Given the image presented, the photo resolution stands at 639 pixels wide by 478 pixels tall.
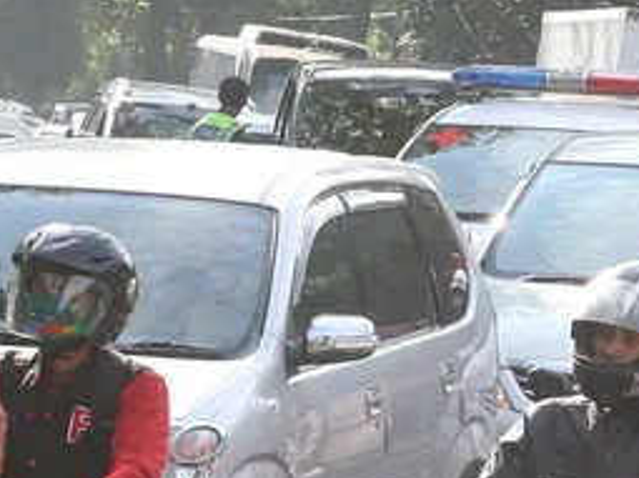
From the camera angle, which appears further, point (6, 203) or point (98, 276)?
point (6, 203)

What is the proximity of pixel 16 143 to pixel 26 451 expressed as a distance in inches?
211

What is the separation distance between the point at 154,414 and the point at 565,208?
10869 millimetres

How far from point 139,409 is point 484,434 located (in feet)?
21.0

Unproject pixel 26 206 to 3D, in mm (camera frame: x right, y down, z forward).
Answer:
(-895, -99, 14358)

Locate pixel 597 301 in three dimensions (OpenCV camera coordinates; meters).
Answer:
(0.60, 0.14, 10.16)

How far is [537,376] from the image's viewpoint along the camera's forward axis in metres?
11.1

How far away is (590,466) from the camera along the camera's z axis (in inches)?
409

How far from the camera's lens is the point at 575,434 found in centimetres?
1044

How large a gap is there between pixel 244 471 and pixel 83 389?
3.29 metres

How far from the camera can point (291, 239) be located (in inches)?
568

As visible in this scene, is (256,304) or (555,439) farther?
(256,304)

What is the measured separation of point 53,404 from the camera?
1002 cm

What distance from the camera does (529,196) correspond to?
2093cm

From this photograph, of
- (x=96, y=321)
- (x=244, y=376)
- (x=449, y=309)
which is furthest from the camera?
(x=449, y=309)

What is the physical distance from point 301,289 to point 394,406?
849mm

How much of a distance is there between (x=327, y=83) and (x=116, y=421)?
1986cm

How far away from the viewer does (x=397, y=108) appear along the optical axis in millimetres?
29597

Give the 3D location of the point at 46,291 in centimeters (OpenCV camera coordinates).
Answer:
(-58, 11, 1001)

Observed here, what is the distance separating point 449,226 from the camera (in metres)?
16.5

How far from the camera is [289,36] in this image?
2556 inches

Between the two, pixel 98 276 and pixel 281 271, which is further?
pixel 281 271

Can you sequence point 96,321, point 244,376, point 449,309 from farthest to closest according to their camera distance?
point 449,309 > point 244,376 > point 96,321
